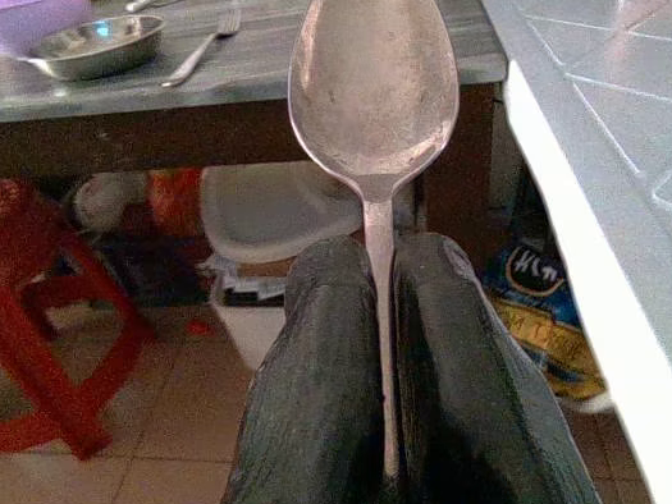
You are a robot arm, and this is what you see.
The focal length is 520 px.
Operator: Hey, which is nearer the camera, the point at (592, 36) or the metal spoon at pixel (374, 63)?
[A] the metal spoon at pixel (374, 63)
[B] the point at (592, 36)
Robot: A
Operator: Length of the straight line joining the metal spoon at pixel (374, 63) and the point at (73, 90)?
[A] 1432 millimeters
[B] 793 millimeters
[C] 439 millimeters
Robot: C
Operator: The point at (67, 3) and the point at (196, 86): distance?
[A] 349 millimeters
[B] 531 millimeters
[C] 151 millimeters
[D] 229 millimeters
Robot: D
